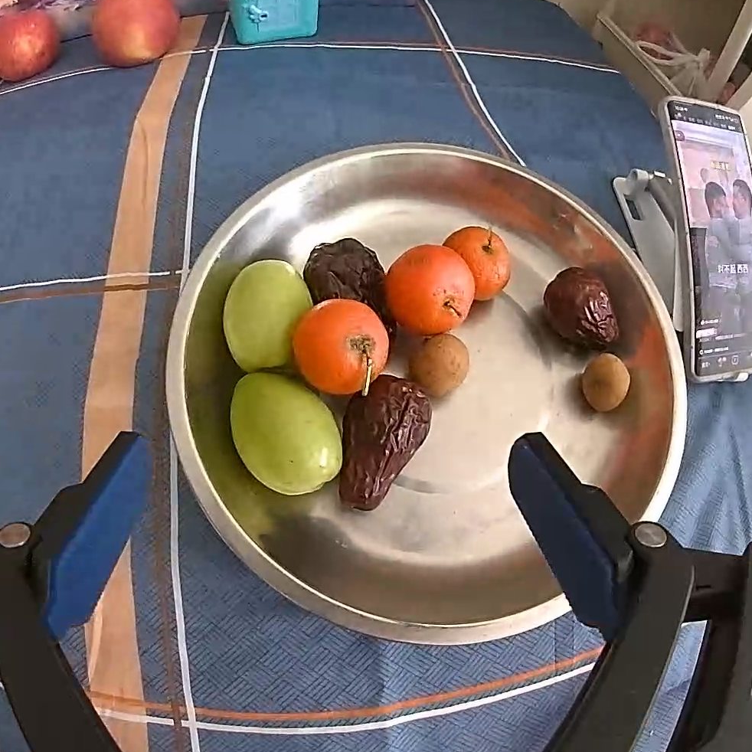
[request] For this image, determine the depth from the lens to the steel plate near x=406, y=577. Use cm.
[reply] 15.6
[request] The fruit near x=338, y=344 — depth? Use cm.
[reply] 16.4
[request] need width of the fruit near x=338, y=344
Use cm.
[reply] 3.5
